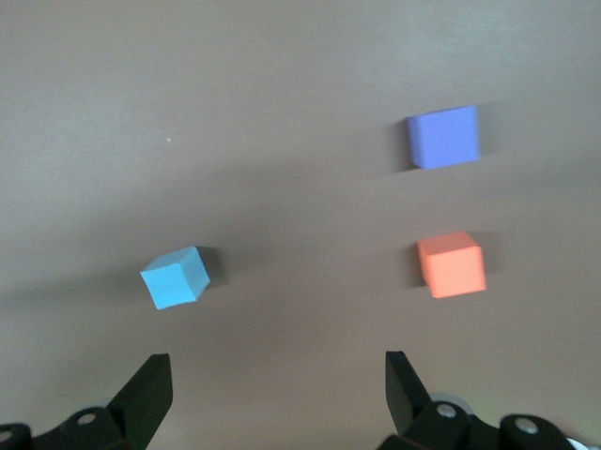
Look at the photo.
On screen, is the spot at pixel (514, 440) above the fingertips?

no

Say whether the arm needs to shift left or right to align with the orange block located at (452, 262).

right

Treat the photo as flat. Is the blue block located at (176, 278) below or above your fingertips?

above

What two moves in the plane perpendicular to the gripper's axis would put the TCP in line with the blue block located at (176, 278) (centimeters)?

left by 15.5cm; down by 4.7cm

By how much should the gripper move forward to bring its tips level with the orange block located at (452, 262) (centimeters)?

around 27.9cm

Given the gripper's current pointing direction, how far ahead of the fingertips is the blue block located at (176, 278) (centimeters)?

around 31.8cm

